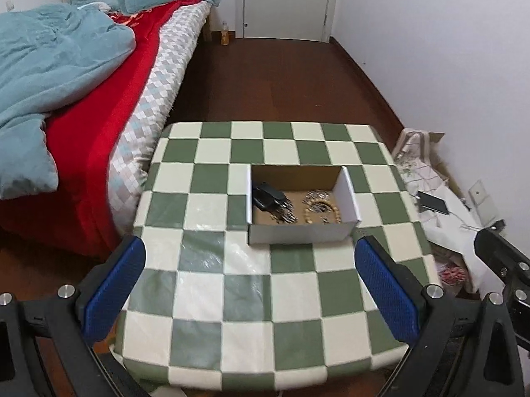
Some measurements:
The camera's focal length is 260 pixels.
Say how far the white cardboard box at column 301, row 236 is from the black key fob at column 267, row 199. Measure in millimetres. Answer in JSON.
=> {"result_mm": 87}
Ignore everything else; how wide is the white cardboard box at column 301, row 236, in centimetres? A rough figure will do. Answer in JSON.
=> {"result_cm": 14}
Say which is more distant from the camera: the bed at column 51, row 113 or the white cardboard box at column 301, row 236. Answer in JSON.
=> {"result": "bed"}
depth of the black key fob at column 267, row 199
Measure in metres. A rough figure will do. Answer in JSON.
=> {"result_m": 0.44}
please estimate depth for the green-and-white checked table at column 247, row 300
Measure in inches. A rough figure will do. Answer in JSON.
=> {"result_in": 14}
